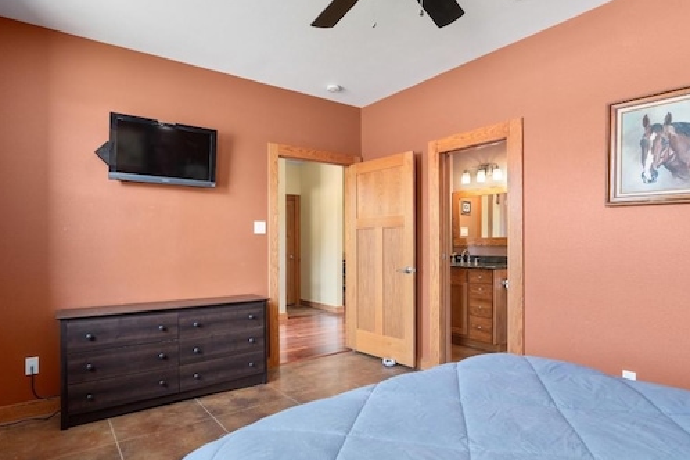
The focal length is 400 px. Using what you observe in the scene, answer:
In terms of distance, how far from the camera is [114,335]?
2.72 metres

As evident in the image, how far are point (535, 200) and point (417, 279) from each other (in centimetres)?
137

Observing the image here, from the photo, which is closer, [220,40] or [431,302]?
[220,40]

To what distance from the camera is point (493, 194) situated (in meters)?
5.09

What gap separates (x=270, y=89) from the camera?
3982 mm

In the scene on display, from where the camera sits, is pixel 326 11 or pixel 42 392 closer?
pixel 326 11

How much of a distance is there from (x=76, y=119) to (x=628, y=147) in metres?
3.82

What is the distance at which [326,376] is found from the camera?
360 cm

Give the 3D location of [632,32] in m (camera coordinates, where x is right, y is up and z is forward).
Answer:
(1.78, 1.22, 2.51)

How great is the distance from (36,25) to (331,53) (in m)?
2.13

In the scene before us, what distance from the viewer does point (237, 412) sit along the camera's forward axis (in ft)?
9.34

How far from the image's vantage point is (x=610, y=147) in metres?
2.57

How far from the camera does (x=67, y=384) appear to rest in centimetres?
257

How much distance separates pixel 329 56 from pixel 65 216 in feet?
7.84

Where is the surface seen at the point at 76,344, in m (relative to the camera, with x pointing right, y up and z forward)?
(-1.77, -0.76, 2.60)

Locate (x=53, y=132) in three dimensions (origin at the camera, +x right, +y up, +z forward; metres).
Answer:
(-2.11, 0.70, 2.93)

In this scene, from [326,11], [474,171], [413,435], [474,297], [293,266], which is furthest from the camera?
[293,266]

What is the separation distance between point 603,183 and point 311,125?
274cm

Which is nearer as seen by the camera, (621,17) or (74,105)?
(621,17)

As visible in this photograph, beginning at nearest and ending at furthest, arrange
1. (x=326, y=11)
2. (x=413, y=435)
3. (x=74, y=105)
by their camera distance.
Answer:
(x=413, y=435), (x=326, y=11), (x=74, y=105)

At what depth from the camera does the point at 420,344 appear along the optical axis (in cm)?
386

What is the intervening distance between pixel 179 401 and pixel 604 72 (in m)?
3.80

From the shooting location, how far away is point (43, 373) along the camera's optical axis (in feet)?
9.31
